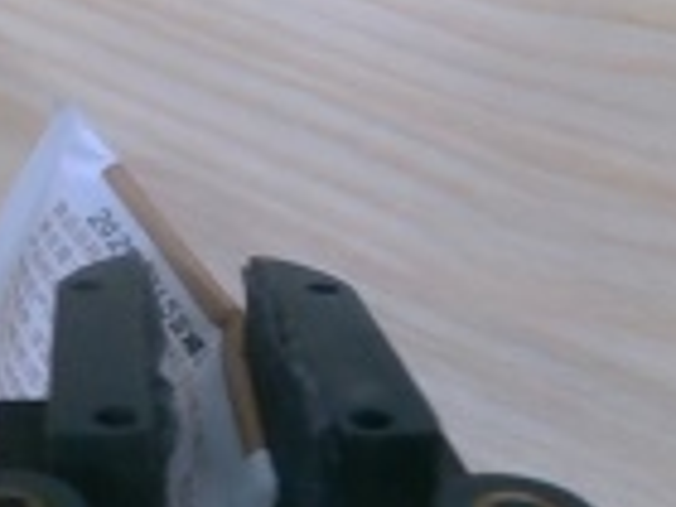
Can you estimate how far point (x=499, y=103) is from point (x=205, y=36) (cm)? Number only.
4.7

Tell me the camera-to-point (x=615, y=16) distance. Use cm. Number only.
16.7

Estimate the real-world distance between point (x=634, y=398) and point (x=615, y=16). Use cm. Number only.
6.1

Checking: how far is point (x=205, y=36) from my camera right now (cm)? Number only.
17.0

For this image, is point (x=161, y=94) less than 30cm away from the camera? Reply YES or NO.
YES.

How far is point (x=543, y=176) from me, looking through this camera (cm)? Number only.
15.3

